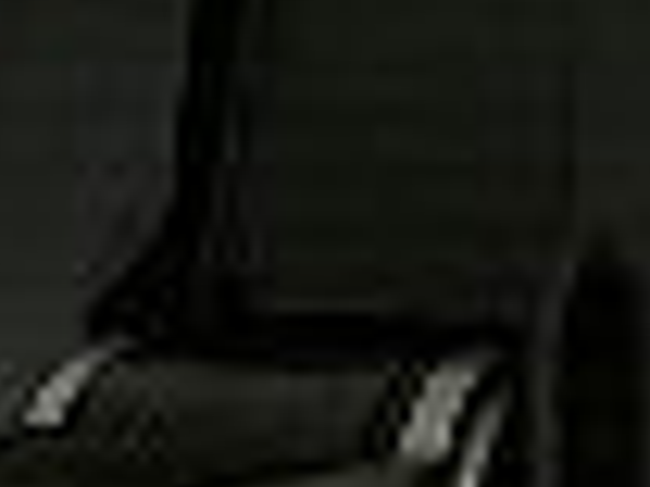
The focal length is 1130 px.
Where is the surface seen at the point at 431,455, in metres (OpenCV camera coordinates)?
(0.034, 0.066, 0.359)

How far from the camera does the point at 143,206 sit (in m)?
0.540

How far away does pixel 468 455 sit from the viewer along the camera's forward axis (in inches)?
14.26

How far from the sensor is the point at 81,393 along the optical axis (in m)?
0.437

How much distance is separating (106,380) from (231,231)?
13.3 cm

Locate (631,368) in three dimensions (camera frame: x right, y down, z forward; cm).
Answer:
(11.3, 4.7, 41.0)

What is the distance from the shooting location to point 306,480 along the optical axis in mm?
332

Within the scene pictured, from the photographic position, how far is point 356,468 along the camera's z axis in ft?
1.136

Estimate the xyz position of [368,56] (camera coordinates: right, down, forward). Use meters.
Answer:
(0.021, -0.089, 0.534)

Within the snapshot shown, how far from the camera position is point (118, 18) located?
56.6 cm

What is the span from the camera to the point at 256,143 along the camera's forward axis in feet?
1.824

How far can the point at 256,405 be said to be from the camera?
1.304 ft

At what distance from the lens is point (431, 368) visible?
1.271 ft
